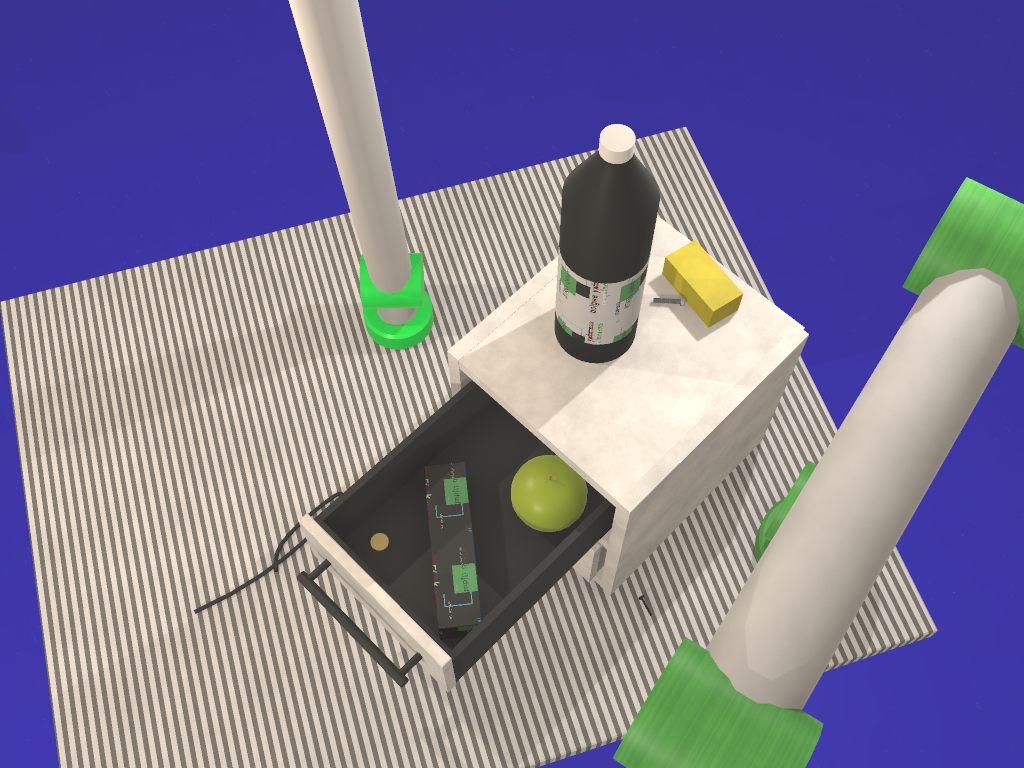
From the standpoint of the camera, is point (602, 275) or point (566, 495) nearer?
point (602, 275)

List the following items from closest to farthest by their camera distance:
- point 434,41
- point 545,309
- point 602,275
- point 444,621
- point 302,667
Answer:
1. point 602,275
2. point 444,621
3. point 545,309
4. point 302,667
5. point 434,41

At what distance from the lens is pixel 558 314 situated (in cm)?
118.7

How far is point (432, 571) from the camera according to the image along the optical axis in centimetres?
124.0

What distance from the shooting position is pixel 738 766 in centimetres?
76.9

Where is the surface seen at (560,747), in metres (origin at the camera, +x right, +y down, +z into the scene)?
(0.055, 0.409, 1.295)

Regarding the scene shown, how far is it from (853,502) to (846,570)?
1.97 inches

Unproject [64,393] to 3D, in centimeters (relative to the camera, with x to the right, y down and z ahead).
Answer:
(-58.5, 1.2, 150.7)

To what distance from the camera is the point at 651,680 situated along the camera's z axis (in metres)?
1.330

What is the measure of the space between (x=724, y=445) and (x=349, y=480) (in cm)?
47.2

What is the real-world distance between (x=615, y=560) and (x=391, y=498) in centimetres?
25.8

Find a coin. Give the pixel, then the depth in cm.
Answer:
(379, 541), 125.4 cm

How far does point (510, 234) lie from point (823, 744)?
1042 millimetres

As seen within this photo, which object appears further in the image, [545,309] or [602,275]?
[545,309]

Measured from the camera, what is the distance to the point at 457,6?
2.776m

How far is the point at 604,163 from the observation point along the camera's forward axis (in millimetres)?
977

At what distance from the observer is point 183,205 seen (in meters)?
2.502

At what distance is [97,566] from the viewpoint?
1.396 meters

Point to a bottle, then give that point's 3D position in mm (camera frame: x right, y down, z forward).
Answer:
[604,249], at (83, -121, 1033)
